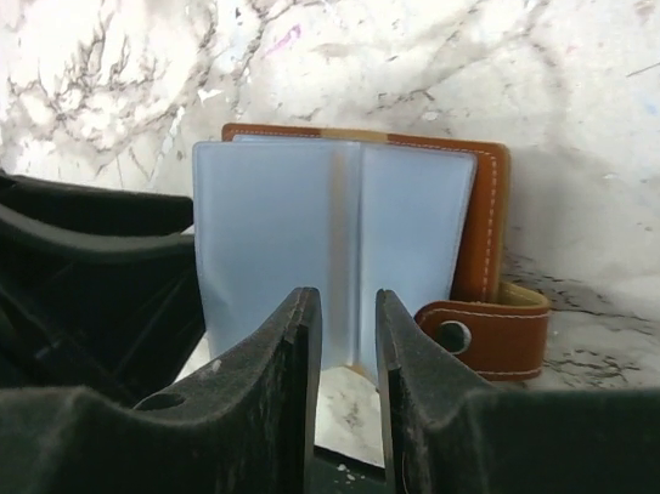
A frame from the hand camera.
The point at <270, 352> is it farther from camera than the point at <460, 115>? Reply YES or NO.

NO.

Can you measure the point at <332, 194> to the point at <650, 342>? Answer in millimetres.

108 mm.

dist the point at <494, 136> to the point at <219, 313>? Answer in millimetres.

113 mm.

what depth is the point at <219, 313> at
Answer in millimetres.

188 mm.

